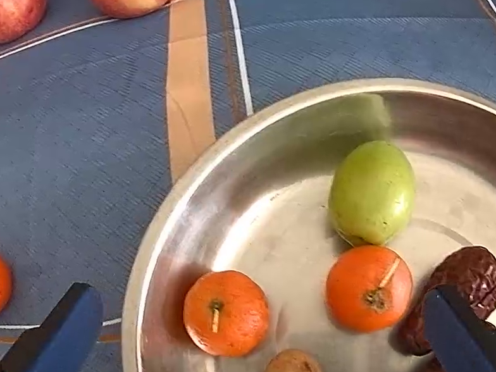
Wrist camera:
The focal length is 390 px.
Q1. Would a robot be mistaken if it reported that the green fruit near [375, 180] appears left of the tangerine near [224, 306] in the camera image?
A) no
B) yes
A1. B) yes

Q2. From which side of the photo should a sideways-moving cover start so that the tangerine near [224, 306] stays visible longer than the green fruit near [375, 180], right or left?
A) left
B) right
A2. B) right

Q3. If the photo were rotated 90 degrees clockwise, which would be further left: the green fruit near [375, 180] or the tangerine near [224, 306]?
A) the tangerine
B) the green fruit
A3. A) the tangerine

